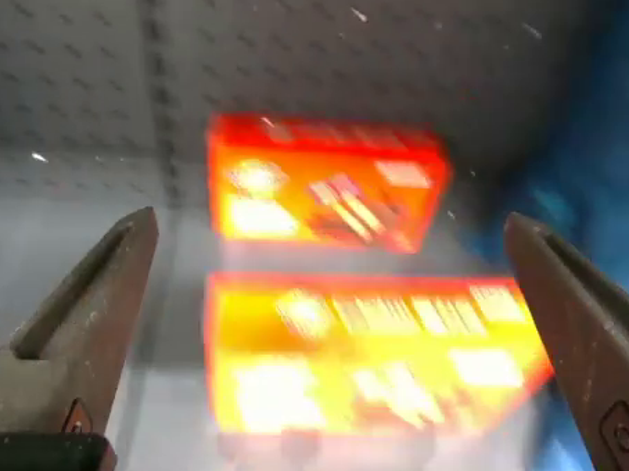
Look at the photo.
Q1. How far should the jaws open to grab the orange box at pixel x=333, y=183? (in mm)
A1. 109

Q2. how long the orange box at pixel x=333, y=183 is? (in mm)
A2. 193

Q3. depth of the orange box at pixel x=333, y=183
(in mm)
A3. 371

